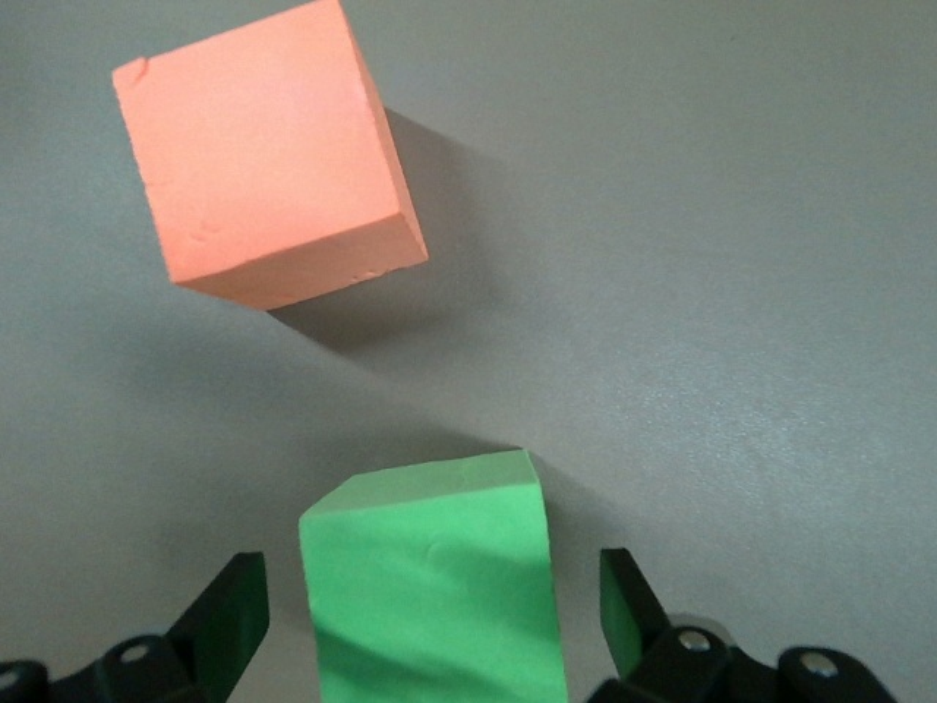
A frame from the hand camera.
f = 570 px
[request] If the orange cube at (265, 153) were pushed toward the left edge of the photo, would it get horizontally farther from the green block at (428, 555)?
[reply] yes
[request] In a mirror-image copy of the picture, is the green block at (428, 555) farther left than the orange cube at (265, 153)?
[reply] yes
